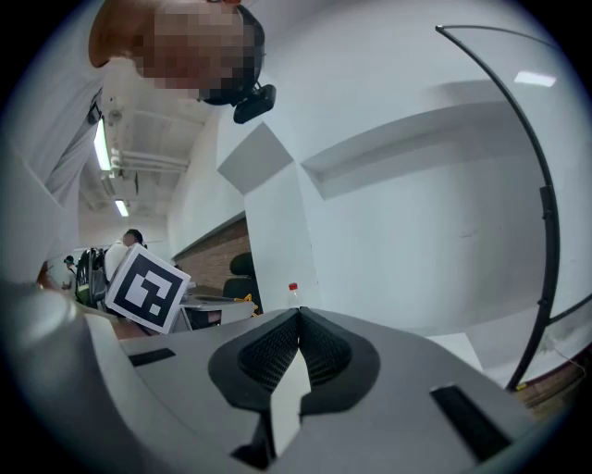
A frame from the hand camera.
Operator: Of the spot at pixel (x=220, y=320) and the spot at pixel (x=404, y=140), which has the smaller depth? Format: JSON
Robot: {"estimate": "spot at pixel (x=220, y=320)"}
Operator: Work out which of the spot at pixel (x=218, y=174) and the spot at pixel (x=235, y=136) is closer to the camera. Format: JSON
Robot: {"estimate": "spot at pixel (x=235, y=136)"}
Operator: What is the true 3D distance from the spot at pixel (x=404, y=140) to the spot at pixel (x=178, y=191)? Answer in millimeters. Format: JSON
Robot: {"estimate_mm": 3667}
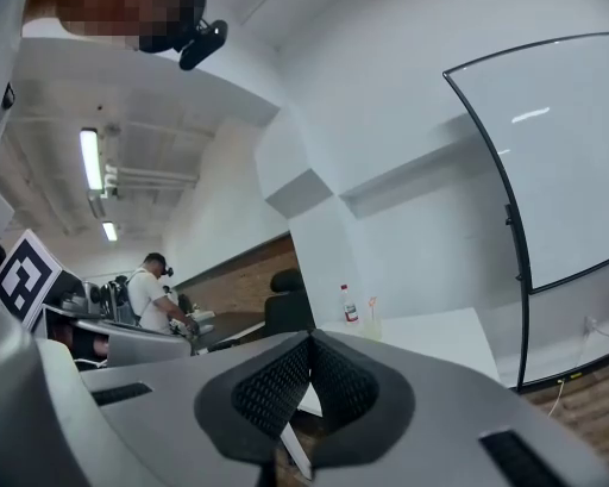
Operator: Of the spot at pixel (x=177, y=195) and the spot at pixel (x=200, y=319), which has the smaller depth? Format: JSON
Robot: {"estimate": "spot at pixel (x=200, y=319)"}
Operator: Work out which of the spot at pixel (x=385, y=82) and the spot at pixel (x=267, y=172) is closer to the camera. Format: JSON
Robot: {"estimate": "spot at pixel (x=385, y=82)"}
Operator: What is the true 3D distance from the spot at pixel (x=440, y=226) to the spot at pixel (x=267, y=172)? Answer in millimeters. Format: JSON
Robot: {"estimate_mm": 1007}
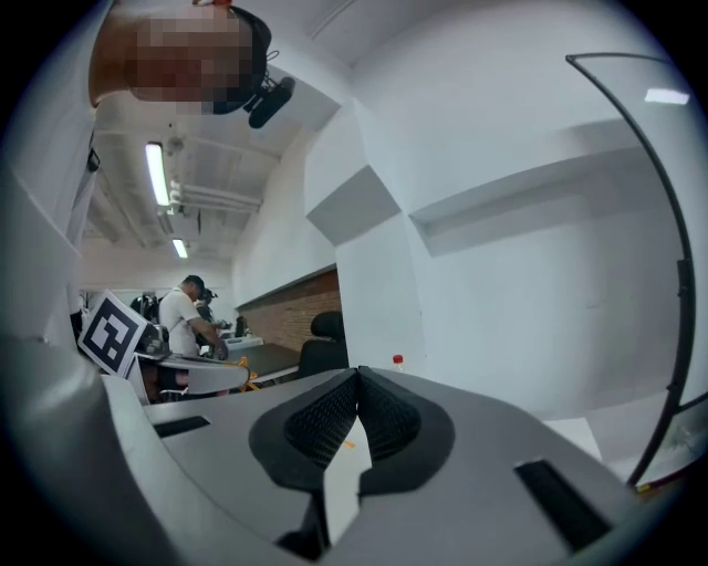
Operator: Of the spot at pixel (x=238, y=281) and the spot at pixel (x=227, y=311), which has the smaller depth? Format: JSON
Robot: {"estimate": "spot at pixel (x=238, y=281)"}
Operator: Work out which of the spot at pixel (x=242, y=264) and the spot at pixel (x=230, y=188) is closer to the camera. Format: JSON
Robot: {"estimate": "spot at pixel (x=230, y=188)"}
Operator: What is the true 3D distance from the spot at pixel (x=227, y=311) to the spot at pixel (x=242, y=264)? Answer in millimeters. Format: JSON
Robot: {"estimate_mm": 2197}
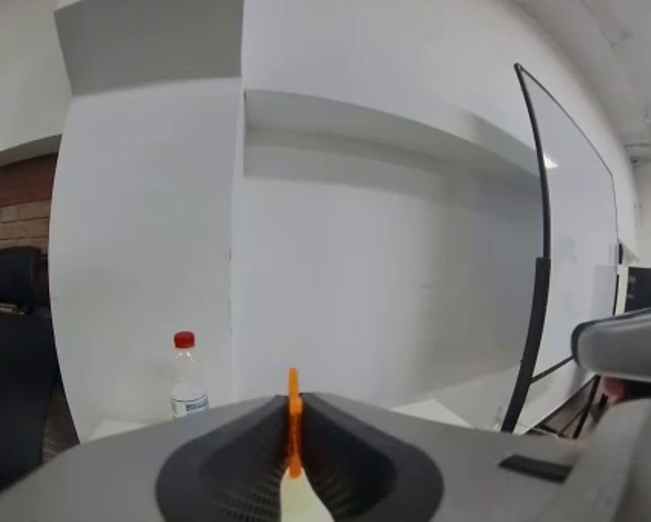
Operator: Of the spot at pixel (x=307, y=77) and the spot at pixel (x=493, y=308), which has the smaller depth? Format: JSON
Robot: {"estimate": "spot at pixel (x=307, y=77)"}
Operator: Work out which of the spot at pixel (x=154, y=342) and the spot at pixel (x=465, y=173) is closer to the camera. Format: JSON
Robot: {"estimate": "spot at pixel (x=154, y=342)"}
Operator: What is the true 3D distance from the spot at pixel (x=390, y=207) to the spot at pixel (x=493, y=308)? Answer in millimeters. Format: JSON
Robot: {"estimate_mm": 595}
